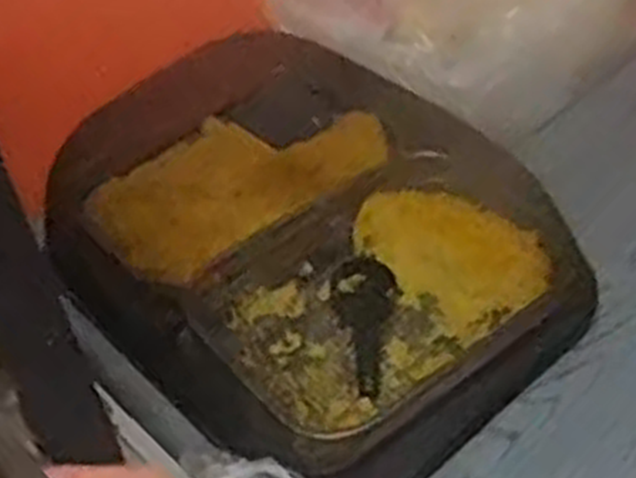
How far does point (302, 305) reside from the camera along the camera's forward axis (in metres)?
0.88

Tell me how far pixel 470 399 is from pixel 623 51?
38.5 cm

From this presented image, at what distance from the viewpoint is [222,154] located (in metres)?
0.95

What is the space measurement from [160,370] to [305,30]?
0.35 m

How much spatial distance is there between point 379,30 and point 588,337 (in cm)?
39.8

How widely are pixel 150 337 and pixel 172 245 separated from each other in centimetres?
8.2

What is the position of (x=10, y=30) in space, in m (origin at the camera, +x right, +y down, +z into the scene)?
(-0.329, -0.225, 1.107)

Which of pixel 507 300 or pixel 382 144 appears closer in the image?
pixel 507 300

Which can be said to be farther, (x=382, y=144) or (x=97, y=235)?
(x=382, y=144)

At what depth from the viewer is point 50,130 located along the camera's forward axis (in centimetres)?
115.1

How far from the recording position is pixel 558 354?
2.594 feet

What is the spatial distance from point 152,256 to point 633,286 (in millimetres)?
408

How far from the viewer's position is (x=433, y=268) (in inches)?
34.58

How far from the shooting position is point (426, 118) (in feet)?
2.86

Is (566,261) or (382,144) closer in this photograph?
(566,261)

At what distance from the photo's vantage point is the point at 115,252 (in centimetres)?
88.7

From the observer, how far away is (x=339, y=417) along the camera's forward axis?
78.7cm

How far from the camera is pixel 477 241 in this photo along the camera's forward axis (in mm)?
858

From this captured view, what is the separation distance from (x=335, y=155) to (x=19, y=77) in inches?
14.83

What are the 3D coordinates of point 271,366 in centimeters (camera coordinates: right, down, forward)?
(-3.8, 10.4, 83.9)

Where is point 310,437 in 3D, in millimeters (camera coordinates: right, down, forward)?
(-4, 144, 744)
